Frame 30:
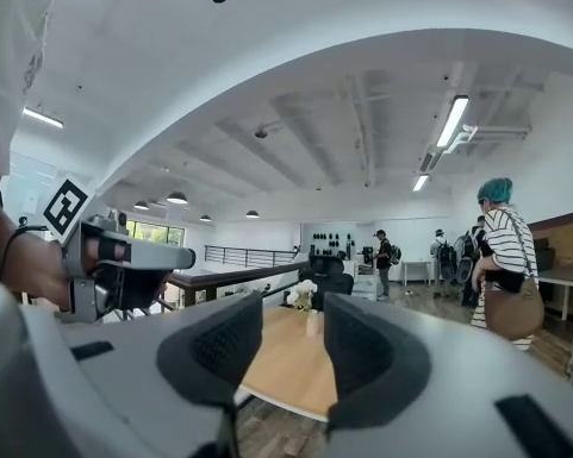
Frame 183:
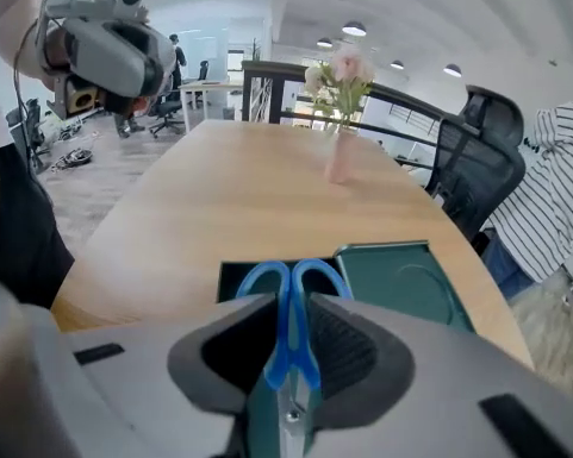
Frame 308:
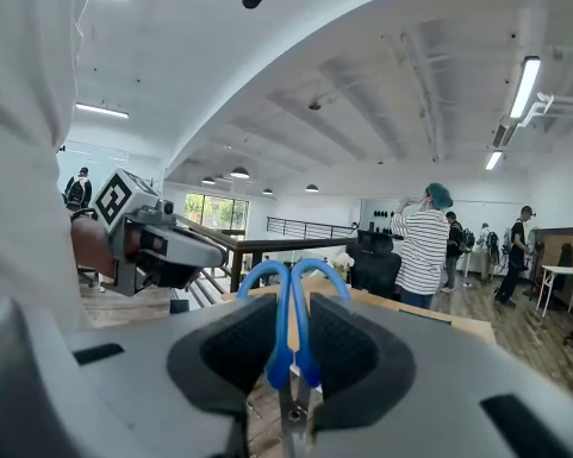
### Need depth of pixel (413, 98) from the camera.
8 feet

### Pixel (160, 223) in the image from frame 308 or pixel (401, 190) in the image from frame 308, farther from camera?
Pixel (401, 190) in the image from frame 308

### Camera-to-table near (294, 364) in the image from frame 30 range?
2 feet

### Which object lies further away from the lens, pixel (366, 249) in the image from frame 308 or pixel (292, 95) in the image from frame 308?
Pixel (292, 95) in the image from frame 308

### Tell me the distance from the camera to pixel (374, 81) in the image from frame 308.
7 feet

